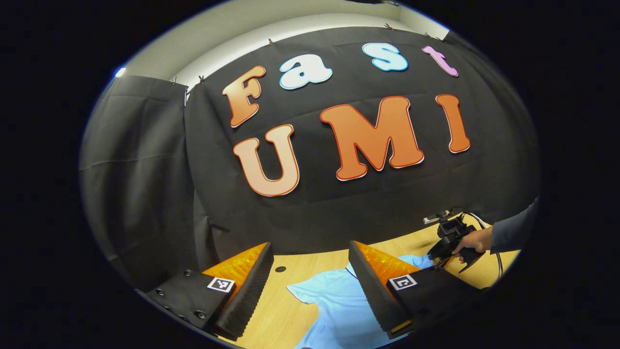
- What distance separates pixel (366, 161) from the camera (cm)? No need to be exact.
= 57
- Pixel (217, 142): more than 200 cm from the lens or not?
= no
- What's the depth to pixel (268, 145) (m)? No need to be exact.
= 0.65
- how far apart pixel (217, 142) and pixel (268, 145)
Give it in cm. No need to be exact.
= 32
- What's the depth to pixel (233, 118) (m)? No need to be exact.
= 0.67
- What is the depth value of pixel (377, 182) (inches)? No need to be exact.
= 23
